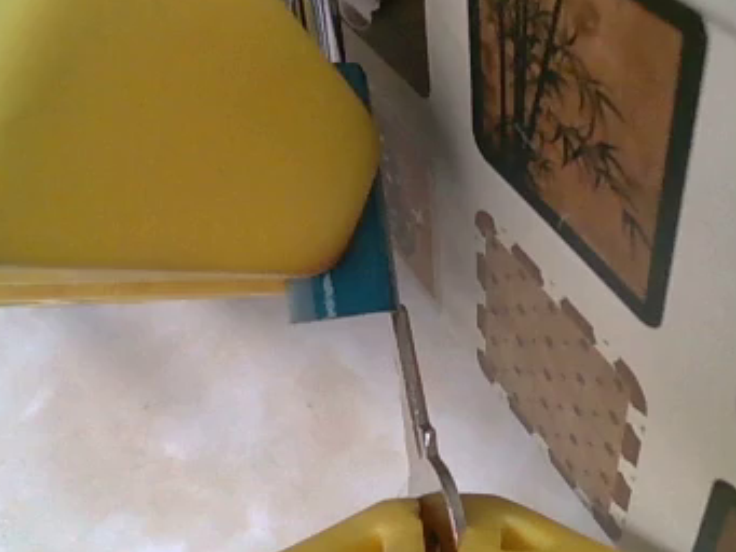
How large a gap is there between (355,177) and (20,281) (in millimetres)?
29

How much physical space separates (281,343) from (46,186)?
5.22 inches

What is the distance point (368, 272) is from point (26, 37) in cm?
3.8

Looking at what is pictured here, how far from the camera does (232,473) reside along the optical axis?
0.567 feet

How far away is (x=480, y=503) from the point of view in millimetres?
90

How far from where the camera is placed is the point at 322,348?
18.3 cm

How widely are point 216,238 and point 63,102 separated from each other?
16 millimetres

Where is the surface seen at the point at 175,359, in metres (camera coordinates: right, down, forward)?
(-0.043, 0.018, 0.195)

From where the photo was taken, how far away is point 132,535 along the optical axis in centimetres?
17.3

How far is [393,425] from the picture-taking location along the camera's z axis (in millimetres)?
165

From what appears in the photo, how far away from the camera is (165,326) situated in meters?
0.20

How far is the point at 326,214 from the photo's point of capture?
0.246ft

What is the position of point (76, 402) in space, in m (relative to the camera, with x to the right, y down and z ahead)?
(-0.066, 0.028, 0.199)

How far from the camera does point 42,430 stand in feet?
0.65

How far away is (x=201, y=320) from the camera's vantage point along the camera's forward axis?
19.9 centimetres

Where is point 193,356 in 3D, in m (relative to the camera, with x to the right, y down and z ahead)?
(-0.039, 0.018, 0.194)
